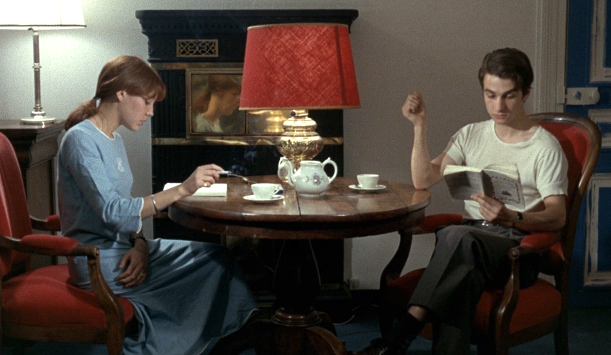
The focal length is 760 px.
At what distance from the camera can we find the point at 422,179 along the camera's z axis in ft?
9.46

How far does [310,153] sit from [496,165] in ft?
2.27

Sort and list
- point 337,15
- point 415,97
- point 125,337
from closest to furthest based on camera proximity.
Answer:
point 125,337 < point 415,97 < point 337,15

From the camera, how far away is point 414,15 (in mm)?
3789

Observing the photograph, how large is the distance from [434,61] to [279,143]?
1274 mm

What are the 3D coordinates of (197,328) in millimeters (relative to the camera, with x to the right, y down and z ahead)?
(-354, 494, 2502)

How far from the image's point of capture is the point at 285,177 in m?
2.88

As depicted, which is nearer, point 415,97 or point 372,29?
point 415,97

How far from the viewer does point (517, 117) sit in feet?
9.20

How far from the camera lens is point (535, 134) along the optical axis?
2.75 meters

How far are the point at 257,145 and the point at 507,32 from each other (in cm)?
140

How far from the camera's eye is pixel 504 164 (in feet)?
9.14

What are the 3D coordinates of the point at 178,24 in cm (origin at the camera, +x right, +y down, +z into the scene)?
(-57, -69, 346)

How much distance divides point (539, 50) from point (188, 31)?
5.76 ft

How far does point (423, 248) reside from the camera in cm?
401

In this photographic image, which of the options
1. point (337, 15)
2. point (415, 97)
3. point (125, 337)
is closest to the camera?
point (125, 337)

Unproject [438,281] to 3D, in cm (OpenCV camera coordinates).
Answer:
(42, 33, 242)

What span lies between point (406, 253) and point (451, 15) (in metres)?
1.46

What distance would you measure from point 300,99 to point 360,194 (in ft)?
1.33

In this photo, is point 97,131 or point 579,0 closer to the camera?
point 97,131

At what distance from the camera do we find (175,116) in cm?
353

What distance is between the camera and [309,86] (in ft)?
9.00

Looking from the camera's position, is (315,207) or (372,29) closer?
(315,207)
